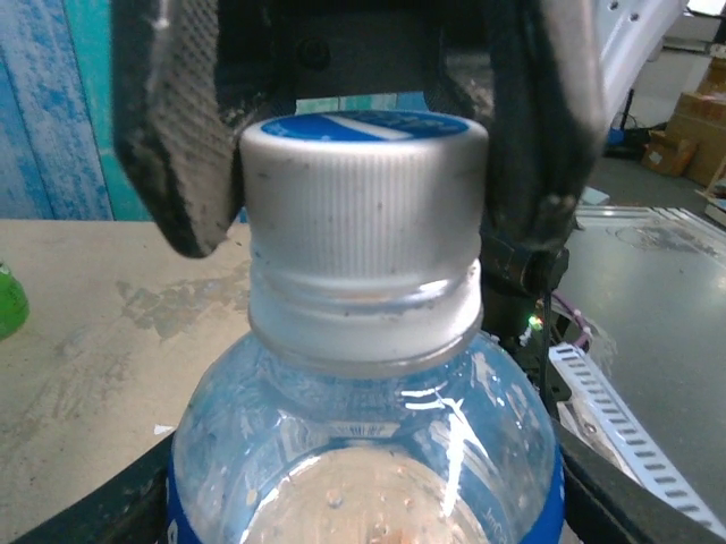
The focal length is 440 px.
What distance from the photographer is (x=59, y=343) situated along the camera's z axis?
390 mm

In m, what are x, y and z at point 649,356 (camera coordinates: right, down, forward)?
(0.299, 0.088, 0.462)

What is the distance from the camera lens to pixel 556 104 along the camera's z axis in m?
0.04

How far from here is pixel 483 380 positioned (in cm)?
6.4

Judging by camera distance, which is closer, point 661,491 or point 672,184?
point 661,491

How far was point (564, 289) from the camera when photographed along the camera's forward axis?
557 mm

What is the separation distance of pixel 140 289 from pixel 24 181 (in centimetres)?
30.2

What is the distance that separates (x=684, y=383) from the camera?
0.43 meters

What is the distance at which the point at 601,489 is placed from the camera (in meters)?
0.06

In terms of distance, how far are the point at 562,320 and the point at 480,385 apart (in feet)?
1.56

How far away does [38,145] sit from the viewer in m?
0.58

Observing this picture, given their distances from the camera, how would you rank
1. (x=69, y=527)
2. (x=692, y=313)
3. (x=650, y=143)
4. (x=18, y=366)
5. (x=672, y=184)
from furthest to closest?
(x=650, y=143) > (x=672, y=184) > (x=692, y=313) > (x=18, y=366) > (x=69, y=527)

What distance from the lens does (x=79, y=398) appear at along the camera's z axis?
343mm

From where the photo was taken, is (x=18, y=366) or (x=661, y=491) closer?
(x=661, y=491)

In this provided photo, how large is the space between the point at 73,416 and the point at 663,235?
841 millimetres

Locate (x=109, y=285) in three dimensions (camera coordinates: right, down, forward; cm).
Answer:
(-27.3, 1.3, 46.9)

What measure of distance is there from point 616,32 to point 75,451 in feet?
1.62

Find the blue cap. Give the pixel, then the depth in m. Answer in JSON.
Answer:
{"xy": [363, 193], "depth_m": 0.044}
